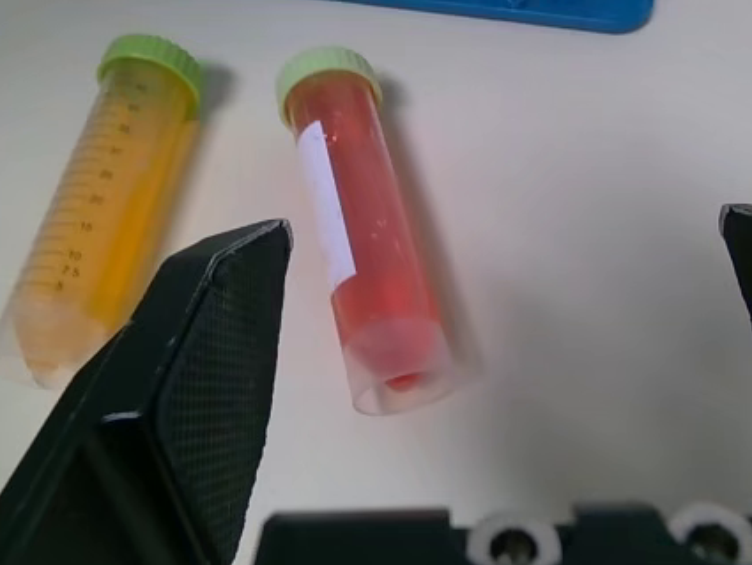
### Is the red tube at (368, 236)'s width bigger than 0.01 metres? Yes or no?
yes

### What's the camera's distance to the red tube at (368, 236)?
0.202 metres

